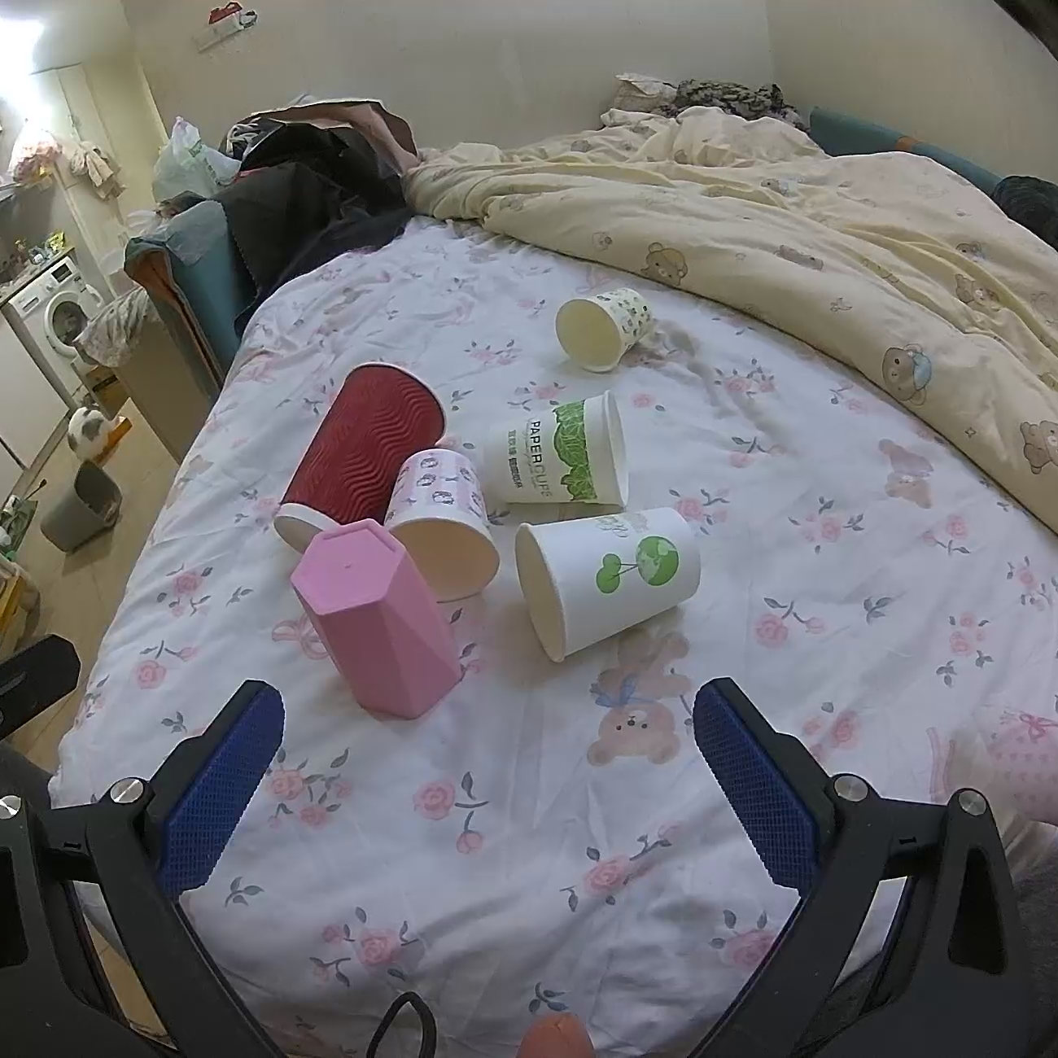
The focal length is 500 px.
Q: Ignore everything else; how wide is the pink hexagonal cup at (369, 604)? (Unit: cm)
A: 5.3
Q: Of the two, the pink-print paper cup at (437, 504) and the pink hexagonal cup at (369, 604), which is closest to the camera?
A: pink hexagonal cup
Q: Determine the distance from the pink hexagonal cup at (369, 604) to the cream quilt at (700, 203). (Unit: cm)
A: 60.6
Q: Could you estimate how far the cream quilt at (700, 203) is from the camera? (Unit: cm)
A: 47.4
